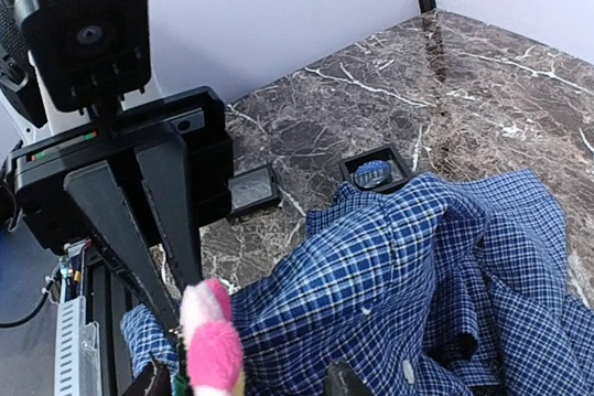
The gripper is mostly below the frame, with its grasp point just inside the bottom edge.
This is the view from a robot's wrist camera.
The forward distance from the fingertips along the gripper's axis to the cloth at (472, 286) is 13.5 cm.
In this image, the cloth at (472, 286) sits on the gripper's right.
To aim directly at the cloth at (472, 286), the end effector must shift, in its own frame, down.
